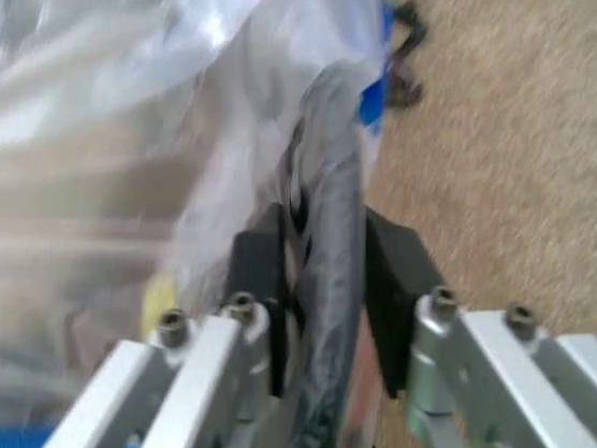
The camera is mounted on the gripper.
the surface at (498, 100) observed depth: 0.339 m
the surface at (564, 256) depth (from camera): 0.285 m
the surface at (389, 435) compared to the surface at (450, 115), nearer: the surface at (389, 435)
